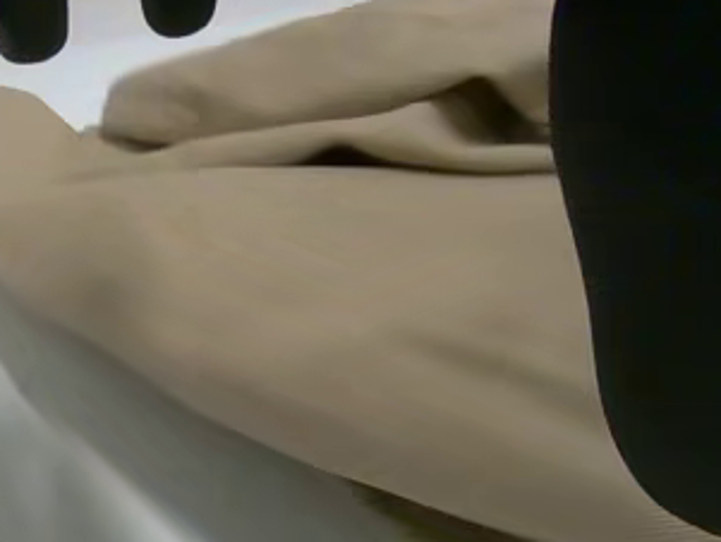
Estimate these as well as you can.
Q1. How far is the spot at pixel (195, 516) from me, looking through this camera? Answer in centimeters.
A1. 20.5cm.

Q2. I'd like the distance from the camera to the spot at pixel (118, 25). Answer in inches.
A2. About 24.0in.

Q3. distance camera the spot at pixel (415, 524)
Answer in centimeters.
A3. I'd estimate 20.8cm.

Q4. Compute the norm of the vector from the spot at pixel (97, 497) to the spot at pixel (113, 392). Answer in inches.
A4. Approximately 1.7in.

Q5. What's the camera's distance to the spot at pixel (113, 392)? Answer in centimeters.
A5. The spot at pixel (113, 392) sits about 24.3cm away.

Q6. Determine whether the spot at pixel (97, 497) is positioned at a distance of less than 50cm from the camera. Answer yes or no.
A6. Yes.

